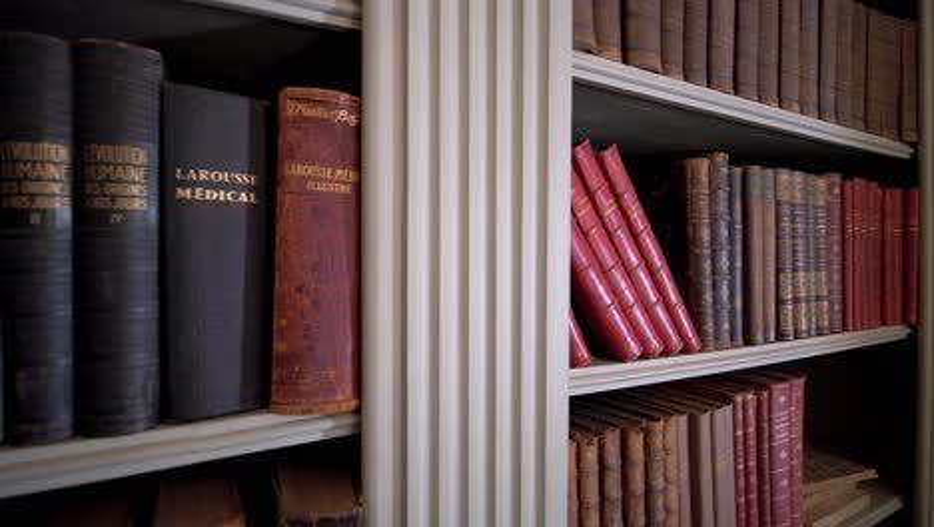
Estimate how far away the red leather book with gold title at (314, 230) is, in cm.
42.1
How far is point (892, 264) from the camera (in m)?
0.969
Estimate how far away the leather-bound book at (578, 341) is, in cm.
58.4
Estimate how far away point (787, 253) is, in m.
0.781
